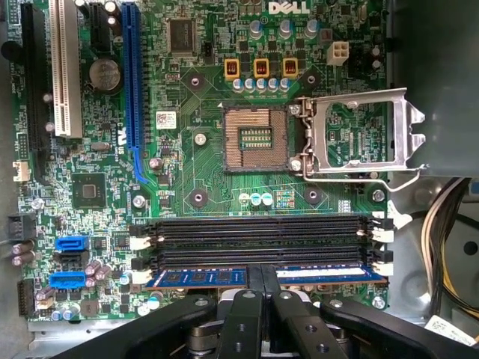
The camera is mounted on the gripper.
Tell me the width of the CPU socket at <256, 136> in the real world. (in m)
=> 0.040 metres
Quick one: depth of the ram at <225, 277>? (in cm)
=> 17.7 centimetres
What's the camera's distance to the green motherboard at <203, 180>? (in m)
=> 0.194 metres
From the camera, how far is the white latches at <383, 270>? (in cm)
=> 18.0 centimetres
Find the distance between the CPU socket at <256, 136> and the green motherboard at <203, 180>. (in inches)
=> 1.8 inches
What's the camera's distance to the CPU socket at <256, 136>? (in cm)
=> 19.2 centimetres
